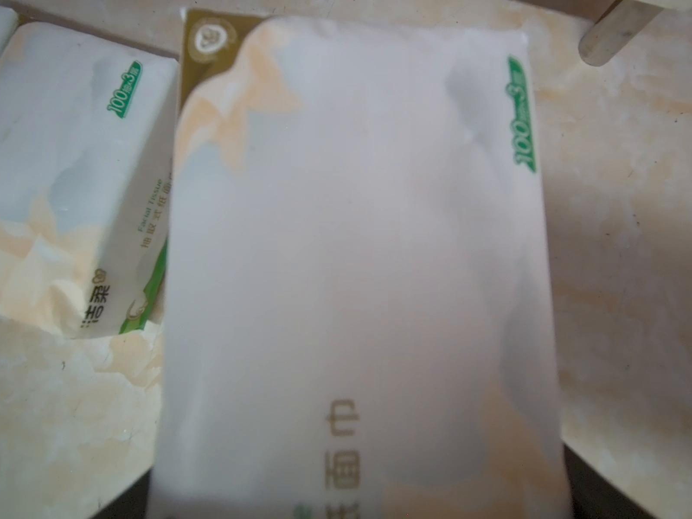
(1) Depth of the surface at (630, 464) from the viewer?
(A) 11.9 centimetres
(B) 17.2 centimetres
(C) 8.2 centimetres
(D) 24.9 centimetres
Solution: B
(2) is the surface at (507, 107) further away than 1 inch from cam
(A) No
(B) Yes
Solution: B
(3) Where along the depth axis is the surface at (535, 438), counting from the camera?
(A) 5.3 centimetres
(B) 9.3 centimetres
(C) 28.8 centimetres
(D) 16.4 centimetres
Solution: A
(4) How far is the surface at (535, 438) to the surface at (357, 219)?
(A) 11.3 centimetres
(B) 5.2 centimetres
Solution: B
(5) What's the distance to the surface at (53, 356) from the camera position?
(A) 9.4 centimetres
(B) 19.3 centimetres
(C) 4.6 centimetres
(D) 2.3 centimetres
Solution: B
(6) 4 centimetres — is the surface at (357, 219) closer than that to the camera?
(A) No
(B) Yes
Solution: A
